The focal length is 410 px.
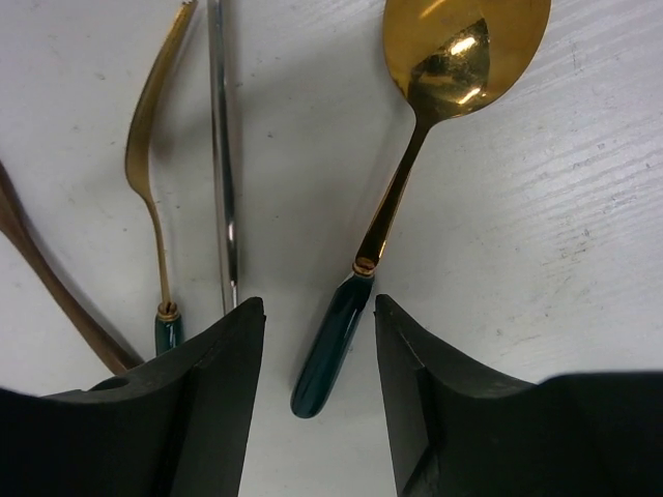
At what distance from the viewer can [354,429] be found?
195mm

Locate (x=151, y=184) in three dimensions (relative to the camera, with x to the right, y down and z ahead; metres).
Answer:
(-0.065, -0.024, 0.145)

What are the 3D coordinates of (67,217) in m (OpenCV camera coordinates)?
(-0.102, -0.013, 0.156)

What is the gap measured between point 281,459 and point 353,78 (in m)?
0.19

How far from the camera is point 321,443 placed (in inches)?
8.00

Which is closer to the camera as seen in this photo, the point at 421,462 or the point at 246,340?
the point at 421,462

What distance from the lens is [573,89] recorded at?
113mm

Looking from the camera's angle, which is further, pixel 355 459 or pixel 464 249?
pixel 355 459

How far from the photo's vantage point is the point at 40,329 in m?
0.19

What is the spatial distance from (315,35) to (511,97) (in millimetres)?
59

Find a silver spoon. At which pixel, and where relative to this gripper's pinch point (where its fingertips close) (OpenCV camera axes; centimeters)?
[224,155], offset (-3.1, -5.1, -1.5)

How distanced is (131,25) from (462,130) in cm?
10.3

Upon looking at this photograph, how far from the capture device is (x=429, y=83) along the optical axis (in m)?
0.11

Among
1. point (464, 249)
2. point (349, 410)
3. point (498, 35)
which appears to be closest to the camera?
point (498, 35)

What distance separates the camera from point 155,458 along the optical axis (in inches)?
2.39

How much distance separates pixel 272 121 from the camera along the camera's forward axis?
0.420 feet

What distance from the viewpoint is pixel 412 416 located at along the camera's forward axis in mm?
77

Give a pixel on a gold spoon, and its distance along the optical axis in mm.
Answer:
(455, 52), 109 mm

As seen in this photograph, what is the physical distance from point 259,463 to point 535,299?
16.4 centimetres
